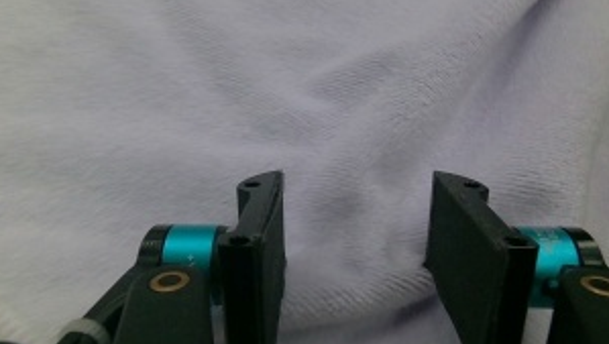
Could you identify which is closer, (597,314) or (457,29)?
(597,314)

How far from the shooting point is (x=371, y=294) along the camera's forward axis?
102mm

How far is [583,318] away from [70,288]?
0.126 meters

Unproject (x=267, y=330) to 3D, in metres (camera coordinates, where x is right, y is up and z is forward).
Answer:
(-0.007, -0.029, 0.080)

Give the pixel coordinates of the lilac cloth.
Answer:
[292,66]

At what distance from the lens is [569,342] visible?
0.065 meters

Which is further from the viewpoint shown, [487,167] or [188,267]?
[487,167]

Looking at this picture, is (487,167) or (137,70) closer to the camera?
(487,167)

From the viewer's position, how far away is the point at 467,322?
8.1 centimetres

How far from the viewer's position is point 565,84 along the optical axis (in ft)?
0.476

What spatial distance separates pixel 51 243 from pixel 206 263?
87mm

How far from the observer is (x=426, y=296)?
4.21 inches

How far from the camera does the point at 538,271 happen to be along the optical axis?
77 mm

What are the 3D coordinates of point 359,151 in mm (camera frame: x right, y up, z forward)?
(17, 6, 139)

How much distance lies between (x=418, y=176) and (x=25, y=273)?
12.1cm

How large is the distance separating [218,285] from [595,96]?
132mm

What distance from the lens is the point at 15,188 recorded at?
0.158 metres

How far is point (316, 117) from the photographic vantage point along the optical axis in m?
0.168
